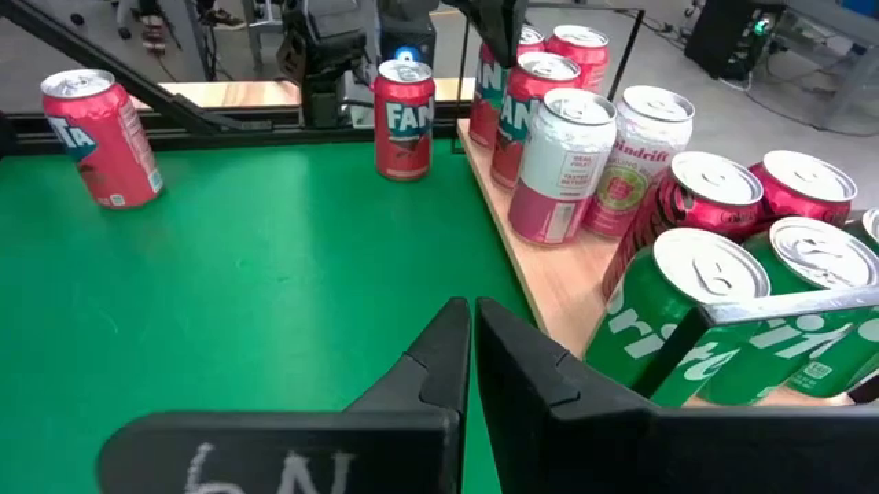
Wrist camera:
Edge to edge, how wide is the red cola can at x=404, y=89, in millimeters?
59 millimeters
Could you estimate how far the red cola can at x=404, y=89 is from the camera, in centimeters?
44.3 centimeters
